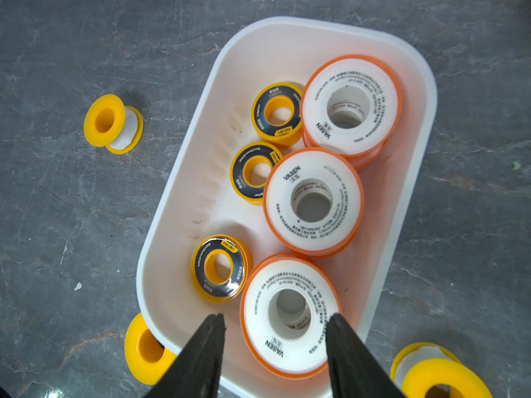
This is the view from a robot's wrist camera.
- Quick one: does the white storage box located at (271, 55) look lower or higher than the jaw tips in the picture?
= higher
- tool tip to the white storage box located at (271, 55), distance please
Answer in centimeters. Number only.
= 19.3
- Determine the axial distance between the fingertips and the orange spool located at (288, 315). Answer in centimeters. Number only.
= 5.0
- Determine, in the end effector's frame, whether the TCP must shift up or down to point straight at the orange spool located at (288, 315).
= down
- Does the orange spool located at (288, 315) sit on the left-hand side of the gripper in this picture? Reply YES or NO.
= NO
